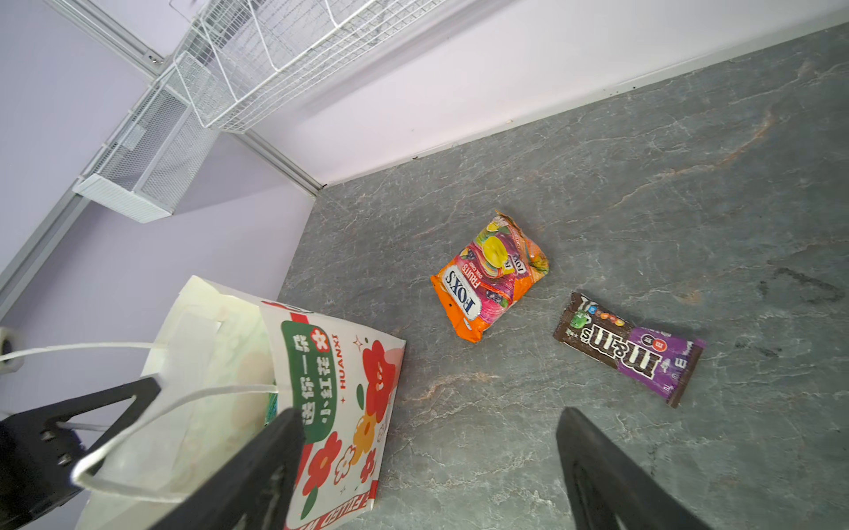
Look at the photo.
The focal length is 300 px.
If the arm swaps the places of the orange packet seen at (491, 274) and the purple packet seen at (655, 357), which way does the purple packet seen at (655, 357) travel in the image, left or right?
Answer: Left.
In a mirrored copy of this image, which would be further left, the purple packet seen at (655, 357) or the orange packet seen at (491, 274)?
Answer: The purple packet.
